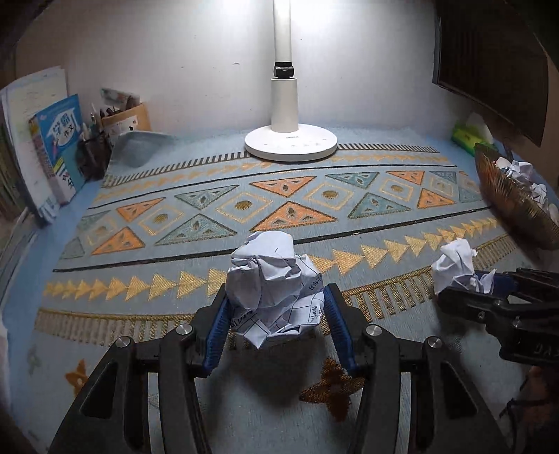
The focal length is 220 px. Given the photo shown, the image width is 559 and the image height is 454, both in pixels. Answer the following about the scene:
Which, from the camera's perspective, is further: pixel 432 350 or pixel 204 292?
pixel 204 292

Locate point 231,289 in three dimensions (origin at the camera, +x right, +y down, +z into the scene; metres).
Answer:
(-0.022, 0.029, 0.095)

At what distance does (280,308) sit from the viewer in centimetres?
9.5

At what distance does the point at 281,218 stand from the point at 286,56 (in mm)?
273

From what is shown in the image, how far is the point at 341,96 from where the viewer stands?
15.01 inches

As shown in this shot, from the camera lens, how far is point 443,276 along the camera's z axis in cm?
11.4

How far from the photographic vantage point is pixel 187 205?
234 millimetres

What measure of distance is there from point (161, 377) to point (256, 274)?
5.8cm

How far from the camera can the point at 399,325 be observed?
0.124m

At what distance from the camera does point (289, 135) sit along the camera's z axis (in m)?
0.341

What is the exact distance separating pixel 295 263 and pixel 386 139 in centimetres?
41.3

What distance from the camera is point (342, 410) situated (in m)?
0.087

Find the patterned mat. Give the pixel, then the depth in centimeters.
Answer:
(245, 209), 22.4 centimeters

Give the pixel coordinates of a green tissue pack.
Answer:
(467, 135)

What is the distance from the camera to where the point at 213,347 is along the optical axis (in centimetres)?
7.2

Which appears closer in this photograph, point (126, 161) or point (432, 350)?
point (432, 350)

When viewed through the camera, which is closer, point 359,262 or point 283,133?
point 359,262

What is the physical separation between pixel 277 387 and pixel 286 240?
88 mm

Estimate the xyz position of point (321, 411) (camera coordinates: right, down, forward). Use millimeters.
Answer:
(24, 105, 88)

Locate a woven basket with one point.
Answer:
(509, 198)

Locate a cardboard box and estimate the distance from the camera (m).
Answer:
(129, 117), 0.272 m

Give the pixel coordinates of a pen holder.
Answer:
[90, 153]
